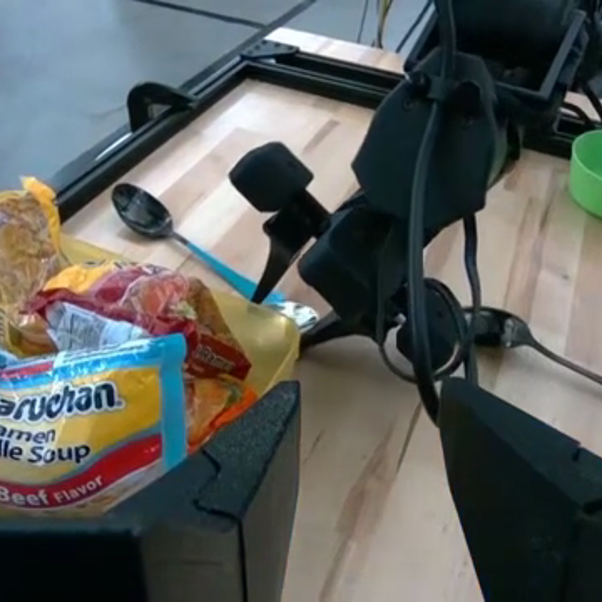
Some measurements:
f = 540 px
Would the Maruchan ramen noodle soup packet at (76, 412) survive a crop that discards the left half of the image? no
Moving sideways, through which edge could the Maruchan ramen noodle soup packet at (76, 412) leave the frame after the shorter trip: right or left? left
